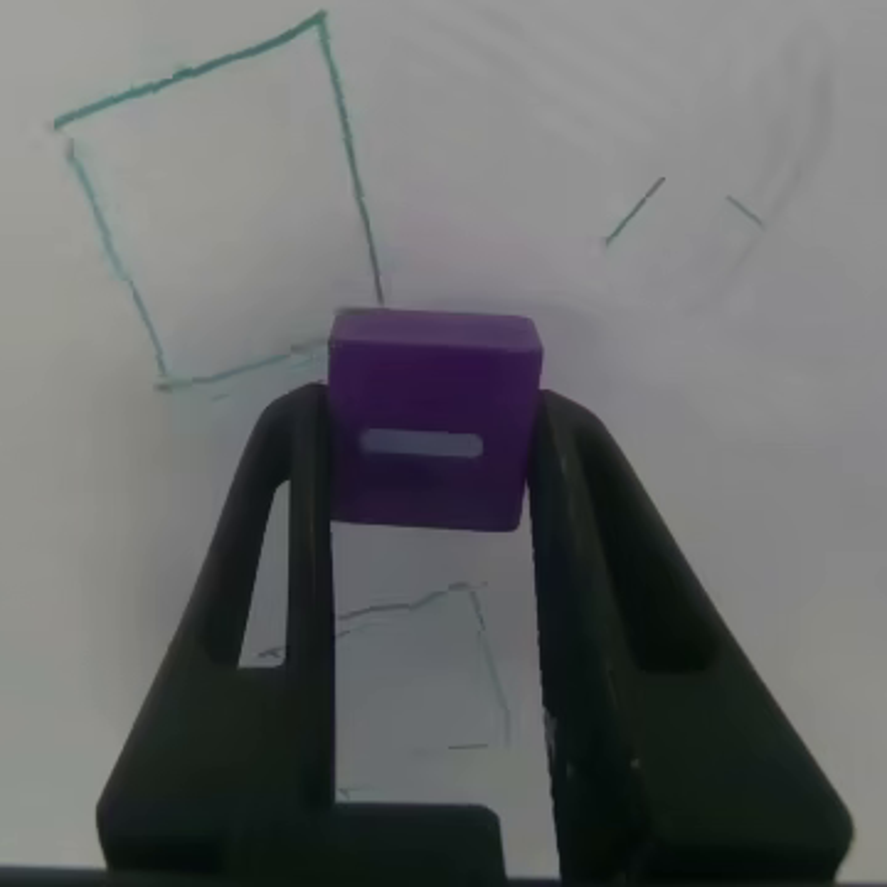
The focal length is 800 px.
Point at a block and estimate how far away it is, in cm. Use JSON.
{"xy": [432, 370], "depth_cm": 11.1}
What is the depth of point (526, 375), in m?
0.111
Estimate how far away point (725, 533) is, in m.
0.167
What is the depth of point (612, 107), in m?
0.127
